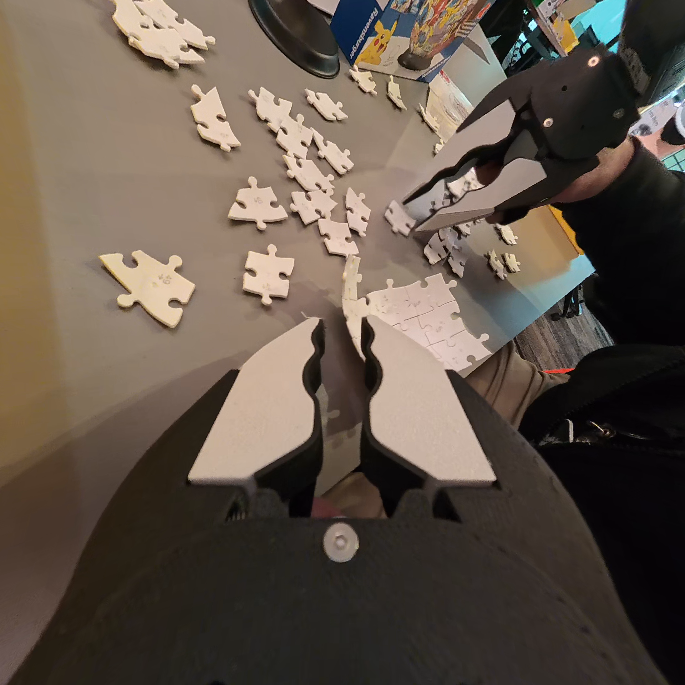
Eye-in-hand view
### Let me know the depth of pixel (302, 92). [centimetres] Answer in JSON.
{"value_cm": 24.6}

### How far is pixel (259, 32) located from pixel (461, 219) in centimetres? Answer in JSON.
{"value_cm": 22.8}

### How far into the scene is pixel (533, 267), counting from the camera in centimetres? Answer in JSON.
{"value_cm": 43.2}

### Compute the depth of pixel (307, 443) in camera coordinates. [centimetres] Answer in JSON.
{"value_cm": 7.0}

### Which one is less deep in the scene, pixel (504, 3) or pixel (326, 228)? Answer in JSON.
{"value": "pixel (326, 228)"}

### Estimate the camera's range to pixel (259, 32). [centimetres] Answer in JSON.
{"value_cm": 23.8}

